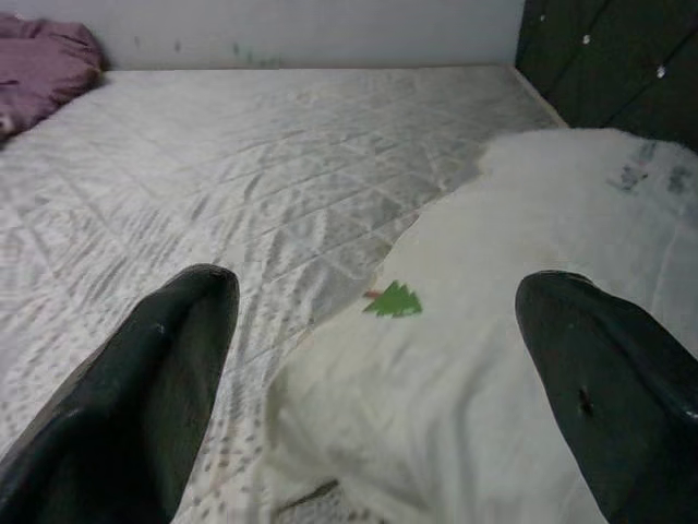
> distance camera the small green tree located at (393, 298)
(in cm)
approximately 37cm
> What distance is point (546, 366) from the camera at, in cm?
approximately 9cm
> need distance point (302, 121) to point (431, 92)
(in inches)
approximately 15in
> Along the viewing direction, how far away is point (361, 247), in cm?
approximately 65cm
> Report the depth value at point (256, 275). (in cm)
approximately 60cm
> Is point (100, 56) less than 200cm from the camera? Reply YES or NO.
YES
